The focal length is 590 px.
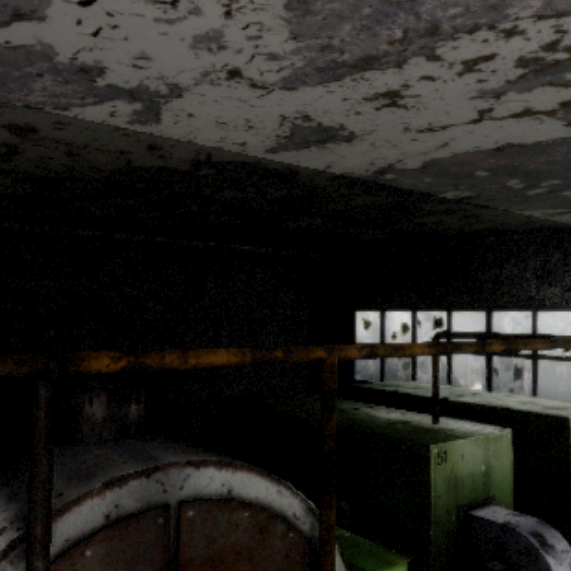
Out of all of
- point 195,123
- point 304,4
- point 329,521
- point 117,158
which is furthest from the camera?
point 117,158

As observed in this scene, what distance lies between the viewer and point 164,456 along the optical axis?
4.41 meters

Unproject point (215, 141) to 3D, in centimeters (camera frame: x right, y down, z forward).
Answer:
(-83, -177, 732)

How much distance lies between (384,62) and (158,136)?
326cm

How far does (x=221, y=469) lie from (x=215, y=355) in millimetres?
1037

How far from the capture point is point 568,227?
1336 cm

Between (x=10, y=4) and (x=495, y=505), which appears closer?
(x=10, y=4)

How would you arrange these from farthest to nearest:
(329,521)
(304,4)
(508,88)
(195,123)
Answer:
(195,123), (508,88), (329,521), (304,4)

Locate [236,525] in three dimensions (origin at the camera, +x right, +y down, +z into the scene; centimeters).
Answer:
(-36, 180, 449)

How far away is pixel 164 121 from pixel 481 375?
72.5 ft

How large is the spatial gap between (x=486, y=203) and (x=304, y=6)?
761 centimetres

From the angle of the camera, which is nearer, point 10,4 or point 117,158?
point 10,4

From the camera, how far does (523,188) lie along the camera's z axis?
31.0 feet

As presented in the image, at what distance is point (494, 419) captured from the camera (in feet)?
38.9

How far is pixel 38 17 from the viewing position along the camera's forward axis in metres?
4.36

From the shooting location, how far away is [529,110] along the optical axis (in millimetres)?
5894

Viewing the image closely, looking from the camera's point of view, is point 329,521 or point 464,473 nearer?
point 329,521

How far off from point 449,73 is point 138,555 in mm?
4485

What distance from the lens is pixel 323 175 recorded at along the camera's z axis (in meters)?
8.91

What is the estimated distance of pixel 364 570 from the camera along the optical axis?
18.0ft

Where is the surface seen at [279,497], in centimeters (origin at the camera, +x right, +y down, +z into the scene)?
(-4, 170, 479)

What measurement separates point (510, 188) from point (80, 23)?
23.7 ft

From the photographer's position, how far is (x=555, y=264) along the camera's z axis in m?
14.0
